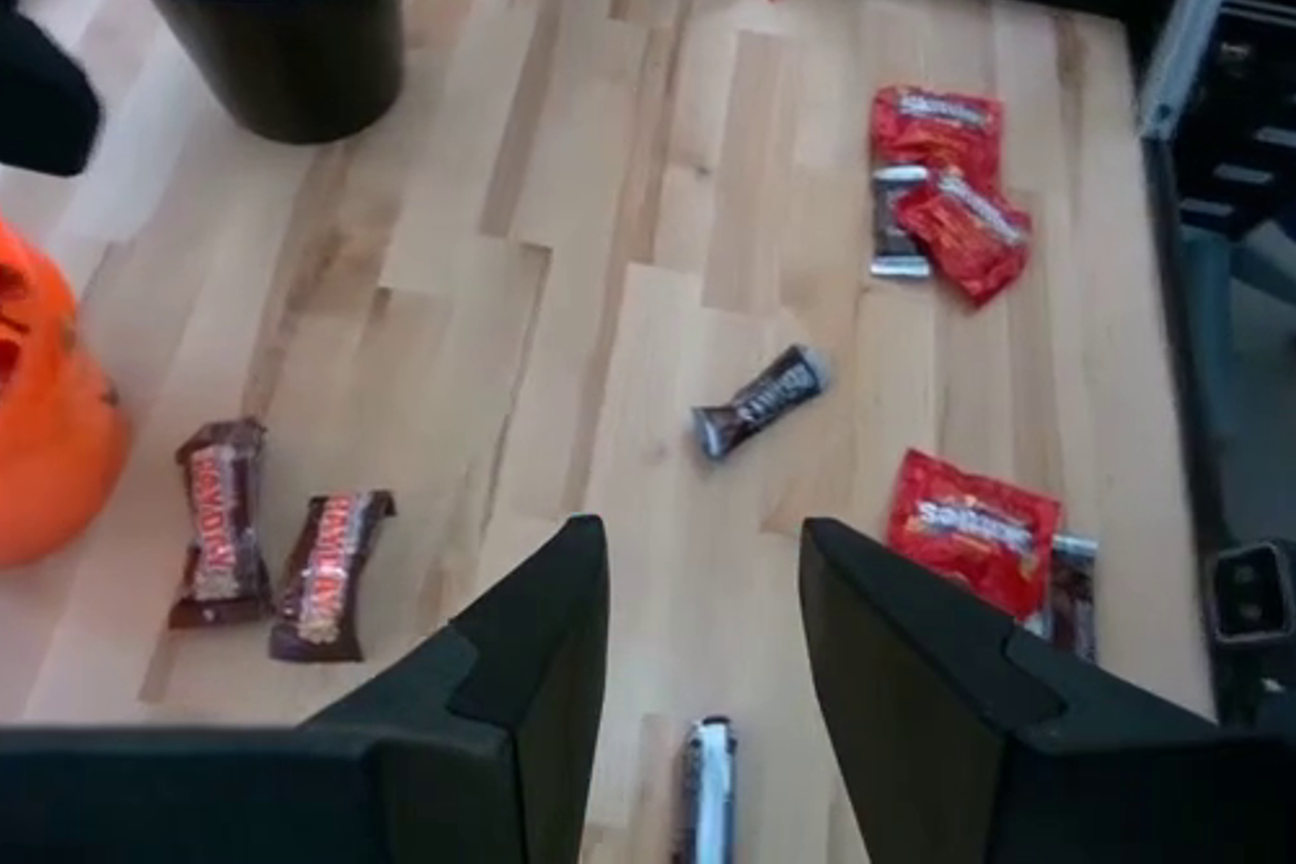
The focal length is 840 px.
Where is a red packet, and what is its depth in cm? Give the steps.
Location: (971, 526)
Edges: (894, 509), (1047, 564)
Span in pixels = √((1047 − 894)² + (564 − 509)²) = 163 px
Real span ≈ 7.9 cm
Distance from the camera = focal length × real span / span in pixels = 840 × 7.9 / 163 = 40.7 cm
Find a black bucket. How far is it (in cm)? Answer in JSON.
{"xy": [275, 1], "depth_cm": 37.9}
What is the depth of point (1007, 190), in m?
0.523
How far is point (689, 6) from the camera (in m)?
0.561
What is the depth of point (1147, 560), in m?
0.430
